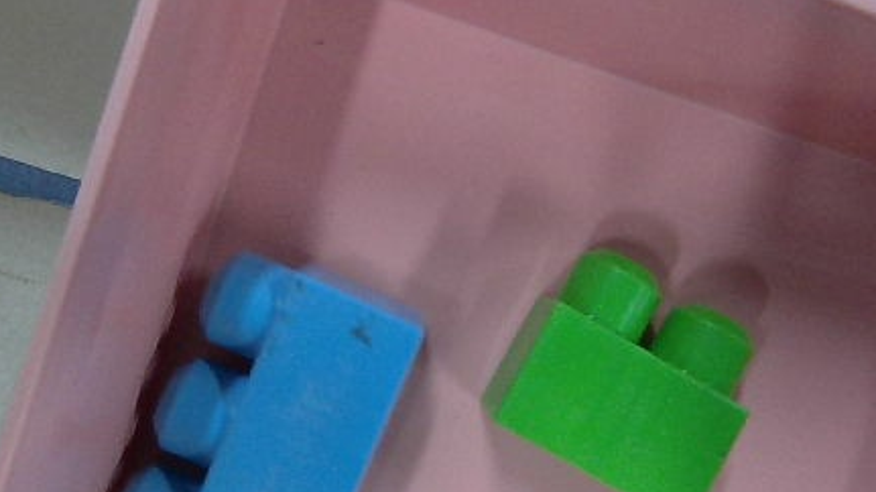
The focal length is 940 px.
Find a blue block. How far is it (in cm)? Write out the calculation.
Location: (287, 436)
Edges: (159, 405), (357, 490)
Apparent span = √((357 − 159)² + (490 − 405)²) = 215 px
True span ≈ 6.1 cm
Depth = focal length × true span / apparent span = 940 × 6.1 / 215 = 26.7 cm
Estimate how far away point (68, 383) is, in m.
0.200
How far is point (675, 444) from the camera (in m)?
0.262
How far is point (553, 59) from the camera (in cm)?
29.5
